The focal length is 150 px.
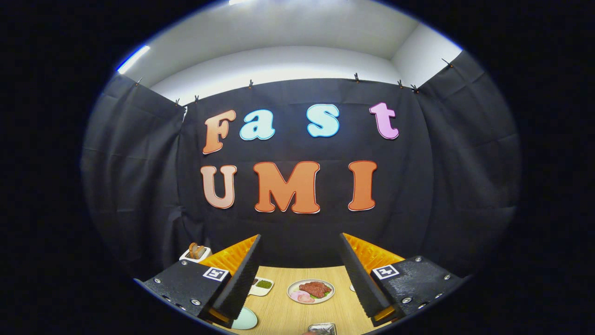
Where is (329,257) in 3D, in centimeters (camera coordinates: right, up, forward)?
(16.8, -56.7, 76.7)

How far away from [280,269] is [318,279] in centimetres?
26.6

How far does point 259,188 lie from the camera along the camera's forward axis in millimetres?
825

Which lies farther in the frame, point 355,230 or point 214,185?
point 214,185

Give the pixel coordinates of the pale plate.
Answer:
[244, 320]

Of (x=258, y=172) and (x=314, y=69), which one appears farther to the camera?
(x=314, y=69)

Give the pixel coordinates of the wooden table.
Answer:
(279, 307)

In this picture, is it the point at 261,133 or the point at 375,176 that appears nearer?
the point at 375,176

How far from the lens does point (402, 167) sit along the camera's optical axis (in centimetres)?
74.6

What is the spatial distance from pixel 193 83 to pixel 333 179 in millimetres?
1747

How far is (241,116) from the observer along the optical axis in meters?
0.870

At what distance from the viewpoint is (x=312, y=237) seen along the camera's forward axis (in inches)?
30.90

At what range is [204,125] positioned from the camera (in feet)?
2.962

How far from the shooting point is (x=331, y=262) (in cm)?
76.4

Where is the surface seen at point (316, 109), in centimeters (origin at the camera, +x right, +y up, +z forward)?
(8.6, 43.0, 81.3)

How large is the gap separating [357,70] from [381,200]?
1129mm

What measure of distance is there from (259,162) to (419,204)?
1.009m

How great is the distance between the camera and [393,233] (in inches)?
28.85

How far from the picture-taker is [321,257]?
0.772 m
